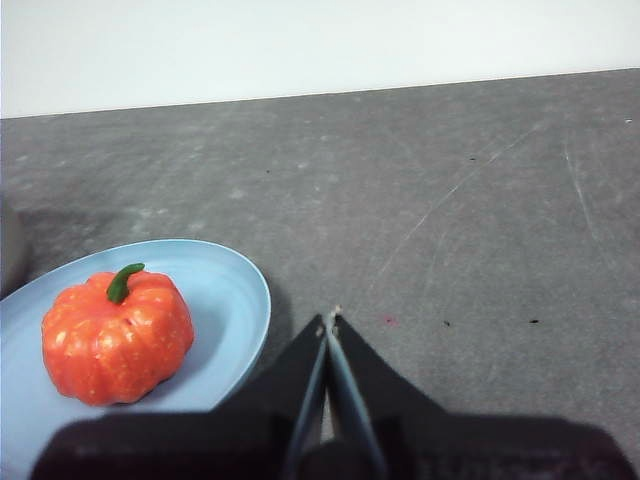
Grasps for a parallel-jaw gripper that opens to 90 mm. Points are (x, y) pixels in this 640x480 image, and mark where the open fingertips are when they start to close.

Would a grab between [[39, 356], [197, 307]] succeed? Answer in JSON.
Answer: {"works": true}

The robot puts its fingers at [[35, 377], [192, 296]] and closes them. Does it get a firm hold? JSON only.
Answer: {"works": true}

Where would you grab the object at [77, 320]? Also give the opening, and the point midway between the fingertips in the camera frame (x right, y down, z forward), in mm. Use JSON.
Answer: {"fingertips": [[34, 374], [192, 296]], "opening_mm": 90, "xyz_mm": [-120, 54, 260]}

